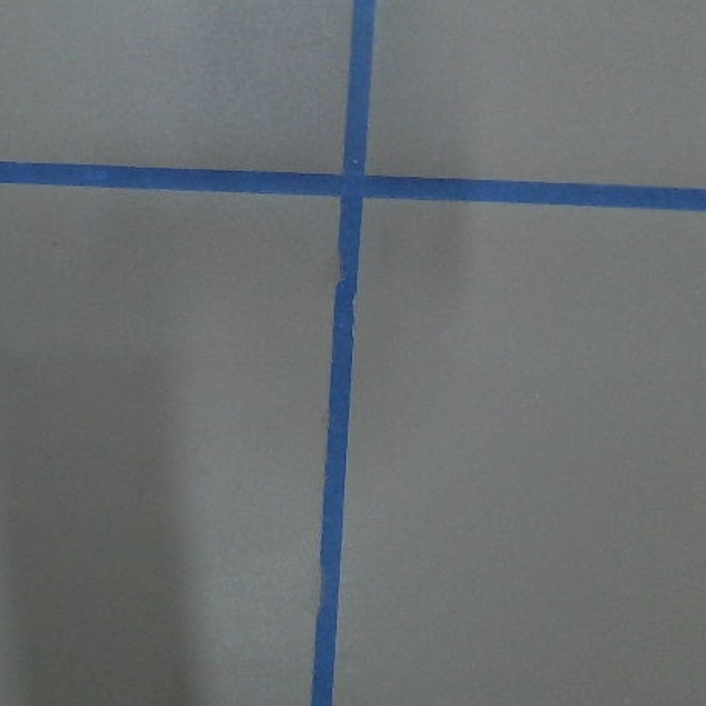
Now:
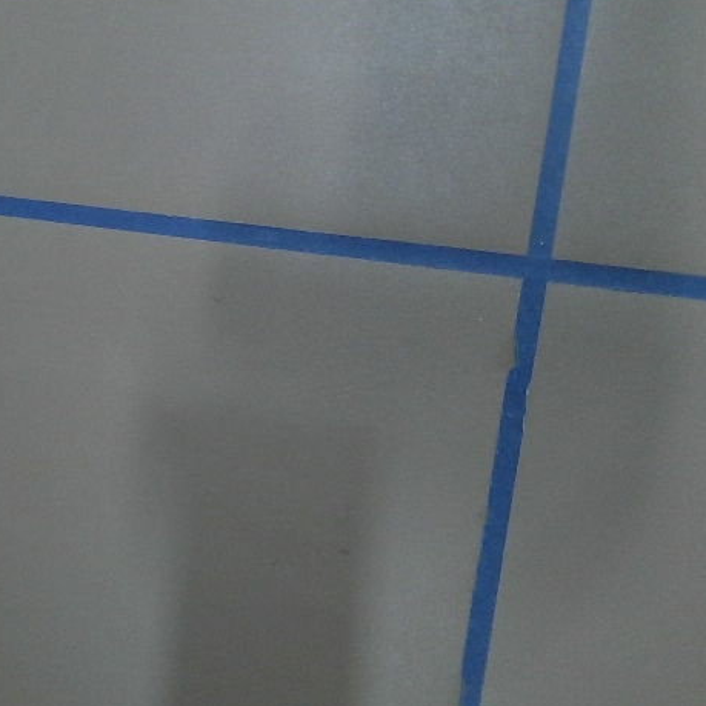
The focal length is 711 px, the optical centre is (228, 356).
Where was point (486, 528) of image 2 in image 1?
[330, 431]
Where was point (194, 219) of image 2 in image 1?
[19, 163]
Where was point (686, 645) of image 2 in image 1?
[506, 507]
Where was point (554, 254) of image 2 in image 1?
[367, 171]
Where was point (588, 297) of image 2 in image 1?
[399, 209]
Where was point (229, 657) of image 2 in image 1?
[108, 587]
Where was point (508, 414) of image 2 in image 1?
[339, 325]
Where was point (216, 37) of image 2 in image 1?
out of view
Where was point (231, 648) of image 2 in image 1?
[109, 578]
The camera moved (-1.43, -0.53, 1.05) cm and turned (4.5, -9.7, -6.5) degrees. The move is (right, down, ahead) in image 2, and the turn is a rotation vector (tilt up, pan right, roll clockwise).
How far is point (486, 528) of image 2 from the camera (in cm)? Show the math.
In image 1: (330, 431)
Lens distortion: small
Without the rotation = (330, 431) rotated by (-4.5, 9.7, 6.5) degrees = (446, 511)
Disparity in x = 446 - 486 = -40 px
Pixels from centre = 446 - 228 = 218 px
Depth = (focal length * move right - pixels from centre * move ahead) / disparity = (711 * (-1.43) - 218 * 1.05) / (-40) = (-1016.73 - 228.9) / (-40) = -1245.63 / (-40) = 31.1 cm
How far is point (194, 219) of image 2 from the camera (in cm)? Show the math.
In image 1: (19, 163)
Lens distortion: small
Without the rotation = (19, 163) rotated by (-4.5, 9.7, 6.5) degrees = (166, 212)
Disparity in x = 166 - 194 = -28 px
Pixels from centre = 166 - 228 = -62 px
Depth = (focal length * move right - pixels from centre * move ahead) / disparity = (711 * (-1.43) - (-62) * 1.05) / (-28) = (-1016.73 - (-65.1)) / (-28) = -951.63 / (-28) = 34.0 cm
